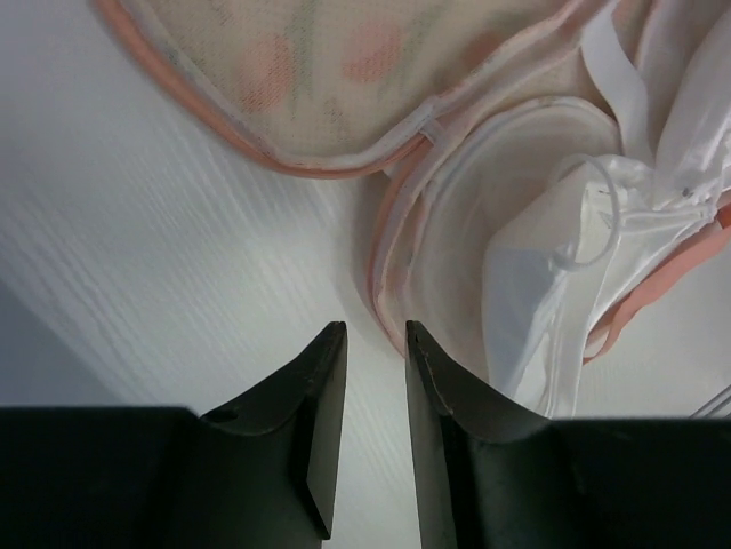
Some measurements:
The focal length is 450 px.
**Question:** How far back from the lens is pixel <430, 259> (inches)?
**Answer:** 9.1 in

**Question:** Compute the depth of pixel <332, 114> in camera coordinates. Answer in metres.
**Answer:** 0.185 m

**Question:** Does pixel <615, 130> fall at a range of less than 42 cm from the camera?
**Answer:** Yes

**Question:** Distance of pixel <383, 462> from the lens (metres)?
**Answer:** 0.282 m

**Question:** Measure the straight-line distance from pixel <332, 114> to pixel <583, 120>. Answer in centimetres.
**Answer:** 13.5 cm

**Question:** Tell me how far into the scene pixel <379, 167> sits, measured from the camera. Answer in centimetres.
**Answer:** 19.8 cm

